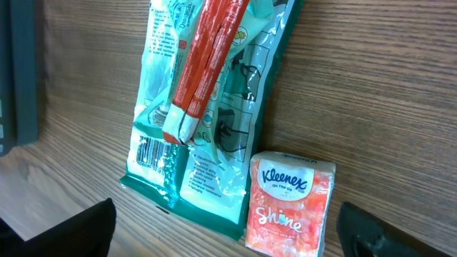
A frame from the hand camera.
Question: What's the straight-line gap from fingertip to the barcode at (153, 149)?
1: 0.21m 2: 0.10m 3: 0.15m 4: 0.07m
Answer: 3

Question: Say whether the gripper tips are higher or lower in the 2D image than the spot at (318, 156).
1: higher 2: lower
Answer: 2

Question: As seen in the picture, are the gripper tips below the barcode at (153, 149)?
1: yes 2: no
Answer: 1

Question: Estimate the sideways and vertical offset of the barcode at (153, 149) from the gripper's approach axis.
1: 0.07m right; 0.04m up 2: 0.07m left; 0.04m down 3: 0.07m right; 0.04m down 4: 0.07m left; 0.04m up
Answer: 2

